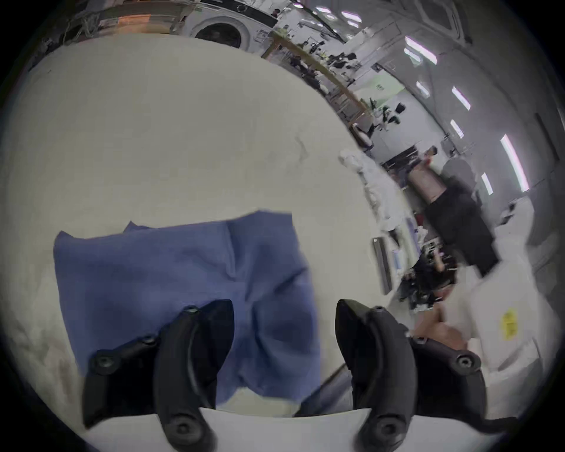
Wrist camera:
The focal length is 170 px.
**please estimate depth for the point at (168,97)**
17.8 centimetres

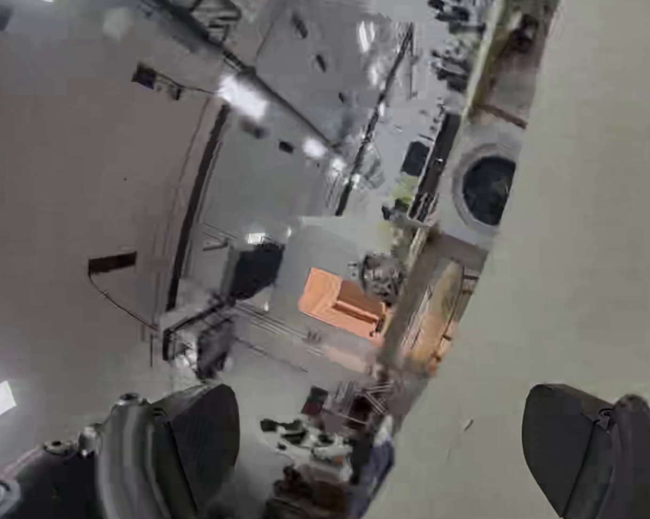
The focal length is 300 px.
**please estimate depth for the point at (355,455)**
315.6 centimetres

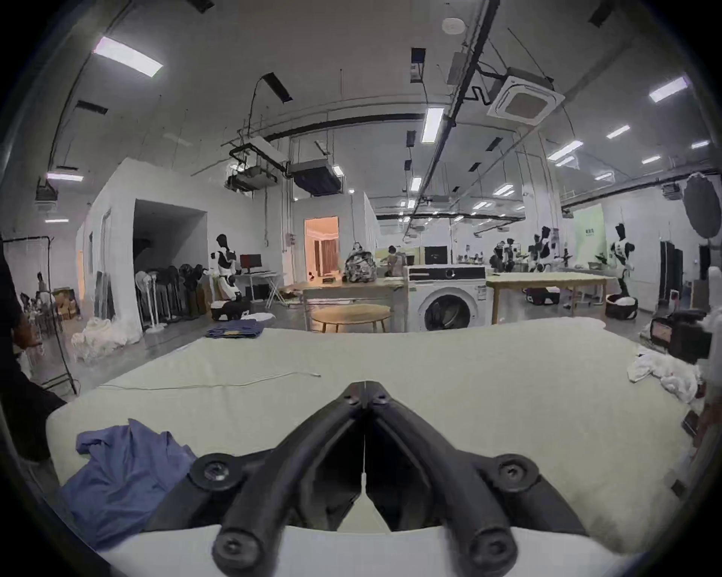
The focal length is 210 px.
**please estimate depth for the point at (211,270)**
313.2 centimetres

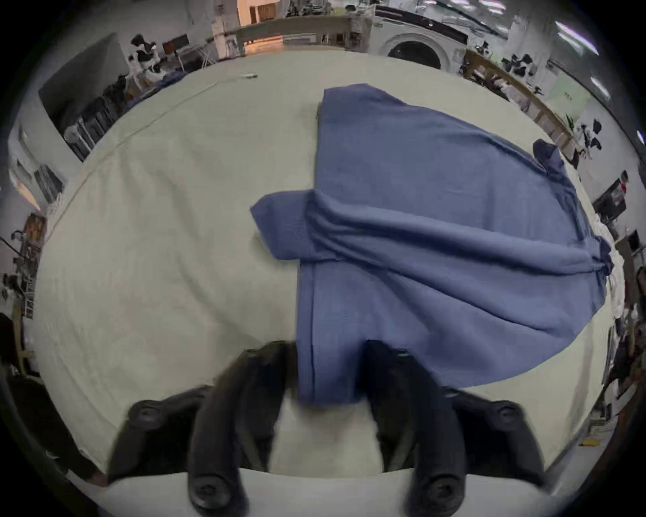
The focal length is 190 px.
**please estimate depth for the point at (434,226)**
14.5 centimetres

